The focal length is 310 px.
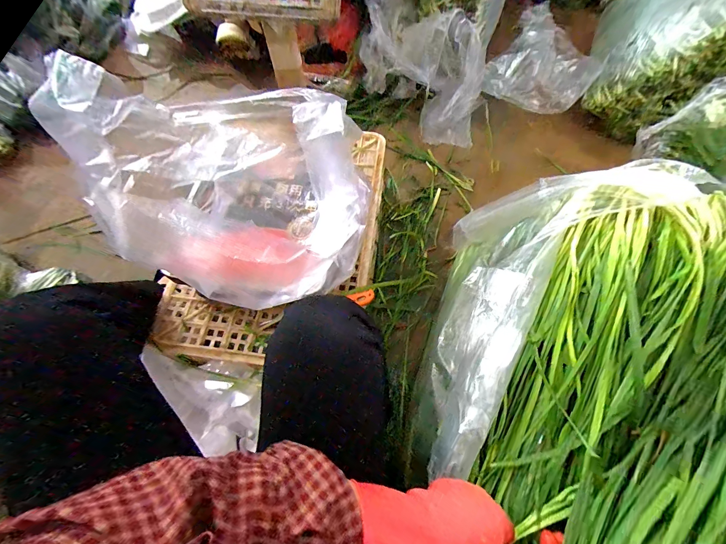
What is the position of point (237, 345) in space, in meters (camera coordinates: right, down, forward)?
(-0.226, 0.132, 0.562)

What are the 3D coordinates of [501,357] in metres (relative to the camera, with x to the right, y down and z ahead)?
(0.183, 0.113, 0.411)

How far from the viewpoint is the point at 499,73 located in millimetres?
1048

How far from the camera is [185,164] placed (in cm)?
50.6

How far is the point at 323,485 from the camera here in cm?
25.8

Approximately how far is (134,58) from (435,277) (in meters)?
1.390

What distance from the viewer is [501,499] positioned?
1.194 feet

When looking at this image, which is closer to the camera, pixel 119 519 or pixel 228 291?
pixel 119 519

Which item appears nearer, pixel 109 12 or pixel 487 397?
pixel 487 397

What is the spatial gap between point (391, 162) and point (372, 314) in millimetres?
467

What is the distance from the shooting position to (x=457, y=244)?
2.322ft

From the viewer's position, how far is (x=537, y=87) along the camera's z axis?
1014 millimetres

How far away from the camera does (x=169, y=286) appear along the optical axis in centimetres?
58.4

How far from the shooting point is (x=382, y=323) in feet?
2.397

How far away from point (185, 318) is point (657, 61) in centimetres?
123.1

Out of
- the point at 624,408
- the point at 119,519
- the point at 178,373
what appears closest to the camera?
the point at 119,519

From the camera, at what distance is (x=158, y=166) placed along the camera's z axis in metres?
0.475

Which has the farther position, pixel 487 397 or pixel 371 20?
pixel 371 20

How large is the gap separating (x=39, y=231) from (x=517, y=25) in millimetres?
1551

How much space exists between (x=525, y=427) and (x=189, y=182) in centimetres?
63.5

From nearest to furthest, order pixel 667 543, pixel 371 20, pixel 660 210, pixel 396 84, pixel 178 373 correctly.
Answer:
pixel 667 543, pixel 660 210, pixel 178 373, pixel 371 20, pixel 396 84

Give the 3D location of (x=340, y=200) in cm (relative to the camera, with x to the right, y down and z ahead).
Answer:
(-3.4, -10.8, 46.6)

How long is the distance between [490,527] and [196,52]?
147.8 cm
